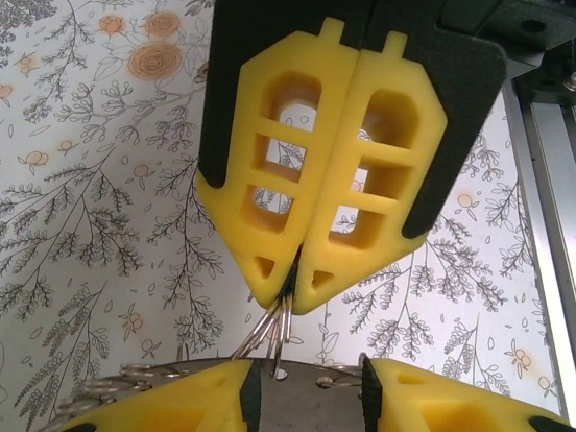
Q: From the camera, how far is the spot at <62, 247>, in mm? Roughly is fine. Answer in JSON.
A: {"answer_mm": 233}
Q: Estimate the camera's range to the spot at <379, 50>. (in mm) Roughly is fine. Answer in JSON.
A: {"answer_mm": 70}
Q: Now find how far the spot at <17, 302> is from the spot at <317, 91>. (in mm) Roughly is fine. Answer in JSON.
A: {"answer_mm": 217}
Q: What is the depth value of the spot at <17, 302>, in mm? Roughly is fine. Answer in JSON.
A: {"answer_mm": 218}
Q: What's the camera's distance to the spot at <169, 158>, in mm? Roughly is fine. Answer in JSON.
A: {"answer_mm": 262}
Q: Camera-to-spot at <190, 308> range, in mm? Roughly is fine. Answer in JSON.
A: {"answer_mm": 216}
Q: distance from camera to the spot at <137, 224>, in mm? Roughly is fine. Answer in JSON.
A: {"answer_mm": 240}
